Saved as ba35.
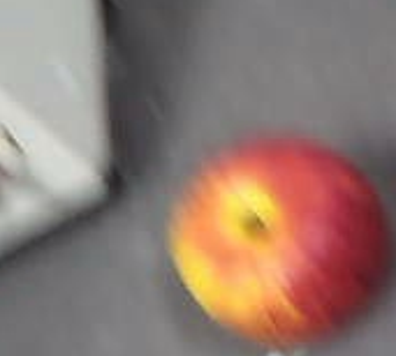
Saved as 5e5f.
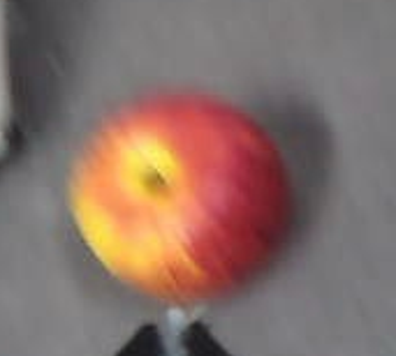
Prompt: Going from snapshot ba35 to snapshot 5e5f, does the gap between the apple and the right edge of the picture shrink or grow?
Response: Grow.

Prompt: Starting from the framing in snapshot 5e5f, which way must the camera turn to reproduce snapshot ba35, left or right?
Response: Left.

